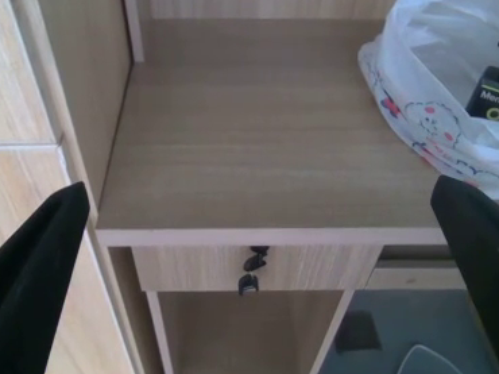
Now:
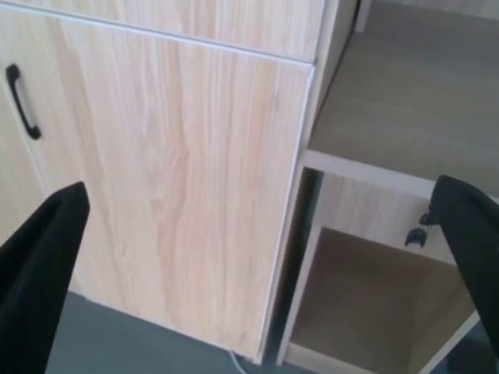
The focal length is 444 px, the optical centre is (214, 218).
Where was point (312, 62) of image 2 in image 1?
[55, 142]
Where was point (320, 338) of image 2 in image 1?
[211, 372]
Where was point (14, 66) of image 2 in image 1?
out of view
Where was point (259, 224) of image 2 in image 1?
[86, 310]
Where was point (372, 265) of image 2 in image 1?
hidden
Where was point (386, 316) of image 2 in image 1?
[266, 326]
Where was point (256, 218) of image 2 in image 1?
[79, 305]
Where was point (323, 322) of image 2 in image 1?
[206, 355]
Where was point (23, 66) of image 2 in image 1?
out of view
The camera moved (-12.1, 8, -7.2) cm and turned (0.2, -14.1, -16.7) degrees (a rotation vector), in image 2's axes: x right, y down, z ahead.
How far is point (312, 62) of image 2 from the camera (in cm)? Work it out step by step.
Match in image 1: (55, 142)
Lens distortion: small
Corrected for the turn = (55, 142) rotated by (-0.2, 14.1, 16.7) degrees = (195, 122)
Shift in x = 195 − 312 = -117 px
Pixels from centre = 195 − 214 = -19 px
Depth = (focal length × move right − pixels from centre × move ahead) / shift = (444 × (-12.1) − (-19) × (-7.2)) / (-117) = (-5372.4 − 136.8) / (-117) = -5509.2 / (-117) = 47.1 cm
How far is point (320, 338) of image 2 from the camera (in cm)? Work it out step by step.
Match in image 1: (211, 372)
Lens distortion: small
Corrected for the turn = (211, 372) rotated by (-0.2, 14.1, 16.7) degrees = (275, 385)
Shift in y = 385 − 338 = 47 px
Pixels from centre = 385 − 218 = 167 px
Depth = (focal length × move down − pixels from centre × move ahead) / shift = (444 × 8 − 167 × (-7.2)) / 47 = (3552 − (-1202.4)) / 47 = 4754.4 / 47 = 101.2 cm
